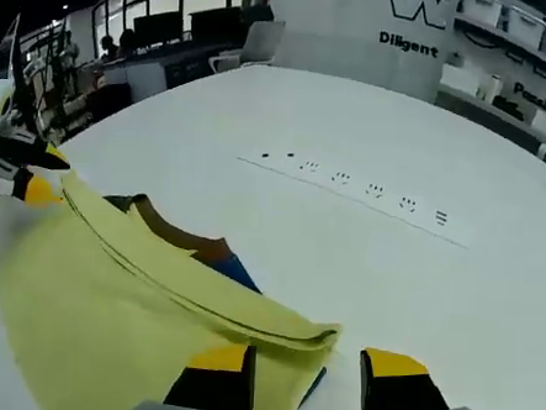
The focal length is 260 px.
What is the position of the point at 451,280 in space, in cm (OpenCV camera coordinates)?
(15.8, 6.5, 18.4)

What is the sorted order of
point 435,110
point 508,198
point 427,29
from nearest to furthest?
point 508,198 < point 435,110 < point 427,29

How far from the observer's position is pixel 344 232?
0.232 meters

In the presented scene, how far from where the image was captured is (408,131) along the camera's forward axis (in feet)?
1.445

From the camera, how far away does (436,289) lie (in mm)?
180

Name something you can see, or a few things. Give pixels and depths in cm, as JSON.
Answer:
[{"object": "garment", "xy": [102, 329], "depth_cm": 14.8}, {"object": "template", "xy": [189, 240], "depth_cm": 22.0}]

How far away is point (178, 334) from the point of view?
0.151 m

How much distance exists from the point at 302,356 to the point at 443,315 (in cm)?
12.0

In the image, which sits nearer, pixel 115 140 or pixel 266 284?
pixel 266 284

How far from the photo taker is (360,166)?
325 millimetres

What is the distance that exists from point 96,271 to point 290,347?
0.174m

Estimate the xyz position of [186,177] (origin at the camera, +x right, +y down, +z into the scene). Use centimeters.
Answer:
(-10.5, -3.5, 30.3)

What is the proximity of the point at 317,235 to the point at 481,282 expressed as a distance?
6.67 inches

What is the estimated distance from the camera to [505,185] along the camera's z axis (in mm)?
319

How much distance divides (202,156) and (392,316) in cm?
29.7

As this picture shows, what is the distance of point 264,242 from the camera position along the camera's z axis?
0.223 metres

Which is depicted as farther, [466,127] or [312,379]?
[466,127]

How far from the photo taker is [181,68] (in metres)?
1.831
